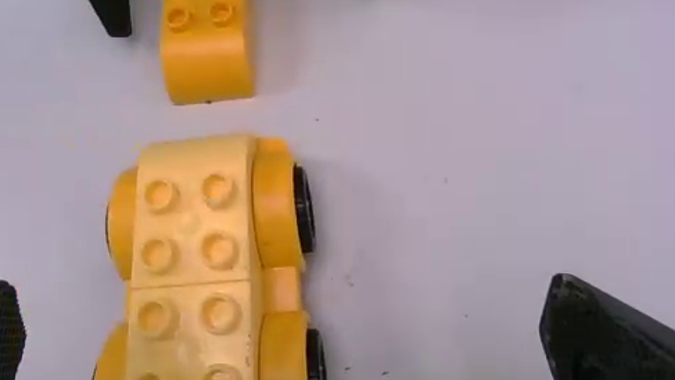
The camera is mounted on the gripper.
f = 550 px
Relative to where the jaws point in the wrist view, the yellow block at <205, 20> is 16 mm up.
Seen from the wrist camera, the yellow block at <205, 20> is offset from the fingertips by 27 mm left.
In the pointing direction, the distance still to close between the jaws and the yellow block at <205, 20> is 122 mm.
